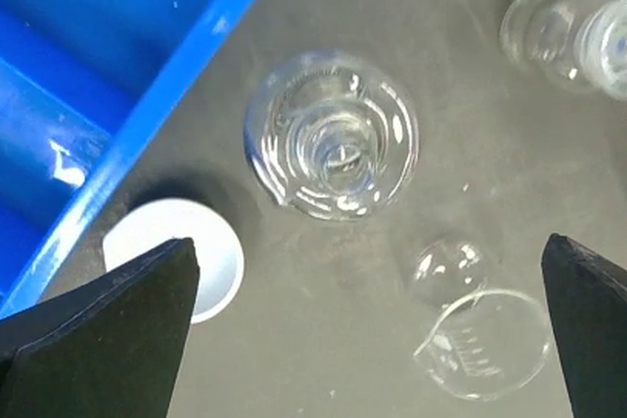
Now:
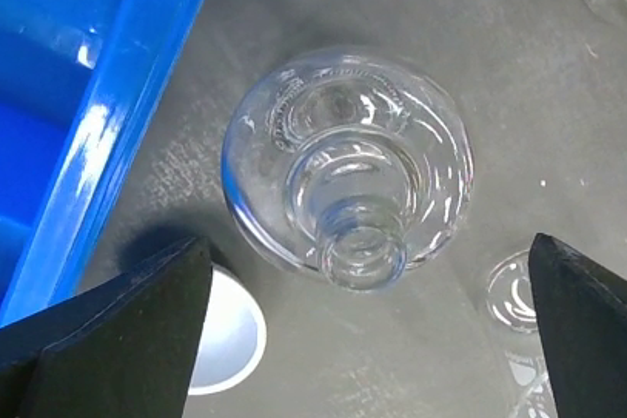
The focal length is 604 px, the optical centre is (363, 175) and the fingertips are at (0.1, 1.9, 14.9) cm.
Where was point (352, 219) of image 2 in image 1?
[340, 152]
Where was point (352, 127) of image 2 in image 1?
[341, 99]
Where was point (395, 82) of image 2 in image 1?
[373, 76]
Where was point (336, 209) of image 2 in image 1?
[327, 151]
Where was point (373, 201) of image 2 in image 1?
[353, 147]
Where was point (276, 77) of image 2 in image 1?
[290, 64]
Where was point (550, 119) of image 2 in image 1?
[474, 138]
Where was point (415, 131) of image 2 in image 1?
[383, 110]
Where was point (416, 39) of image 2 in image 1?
[387, 61]
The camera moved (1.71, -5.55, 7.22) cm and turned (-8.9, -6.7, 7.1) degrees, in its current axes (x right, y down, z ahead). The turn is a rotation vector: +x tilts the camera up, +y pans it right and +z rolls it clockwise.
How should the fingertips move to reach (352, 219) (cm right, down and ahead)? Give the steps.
In image 1: (340, 152)
Lens distortion: small
Corrected for the turn = (340, 152) rotated by (8.9, 6.7, -7.1) degrees = (402, 55)
Disparity in y = 55 - 219 = -164 px
Pixels from centre = 55 - 175 = -120 px
Depth = (focal length · move down - pixels from centre · move ahead) / disparity = (604 · (-5.55) - (-120) · 7.22) / (-164) = (-3352.2 - (-866.4)) / (-164) = -2485.8 / (-164) = 15.2 cm
Right of the camera = (x - centre x) · depth / focal length = (352 - 363) · 15.2 / 604 = -0.3 cm
Down from the camera = (y - centre y) · depth / focal length = (219 - 175) · 15.2 / 604 = 1.1 cm
Offset = (right, down, depth) - fingertips = (-0.3, 1.1, 15.2) - (0.1, 1.9, 14.9) = (-0.4, -0.8, 0.3) cm
Between the fingers? maybe
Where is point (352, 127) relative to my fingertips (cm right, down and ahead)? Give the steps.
In image 1: (341, 99)
Lens distortion: small
Corrected for the turn = (341, 99) rotated by (8.9, 6.7, -7.1) degrees = (397, 0)
Disparity in y = 0 - 127 = -127 px
Pixels from centre = 0 - 175 = -175 px
Depth = (focal length · move down - pixels from centre · move ahead) / disparity = (604 · (-5.55) - (-175) · 7.22) / (-127) = (-3352.2 - (-1263.5)) / (-127) = -2088.7 / (-127) = 16.4 cm
Right of the camera = (x - centre x) · depth / focal length = (352 - 363) · 16.4 / 604 = -0.3 cm
Down from the camera = (y - centre y) · depth / focal length = (127 - 175) · 16.4 / 604 = -1.3 cm
Offset = (right, down, depth) - fingertips = (-0.3, -1.3, 16.4) - (0.1, 1.9, 14.9) = (-0.4, -3.2, 1.5) cm
Between the fingers? no
